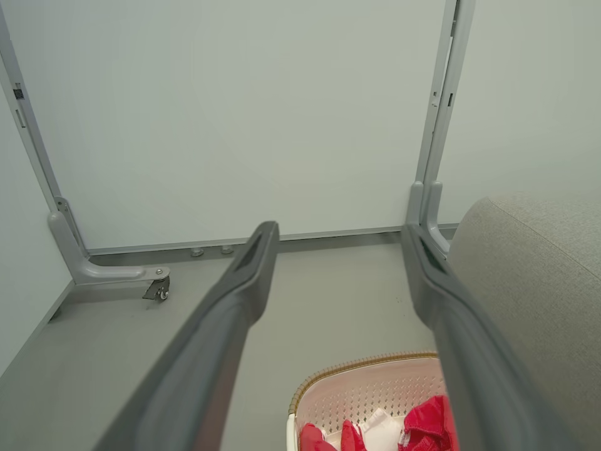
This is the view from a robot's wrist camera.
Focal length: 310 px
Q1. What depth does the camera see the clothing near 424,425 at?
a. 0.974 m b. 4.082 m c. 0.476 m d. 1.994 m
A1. c

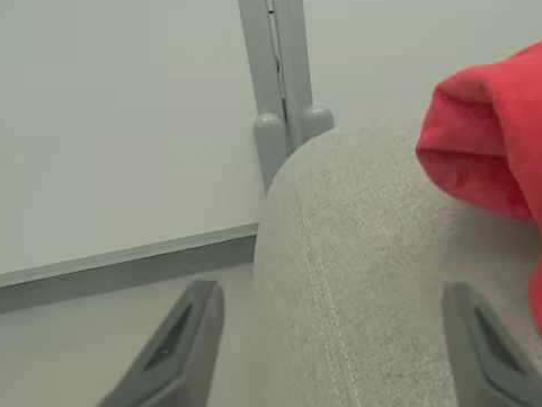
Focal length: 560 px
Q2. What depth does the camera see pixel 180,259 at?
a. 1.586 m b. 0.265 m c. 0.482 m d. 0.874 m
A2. d

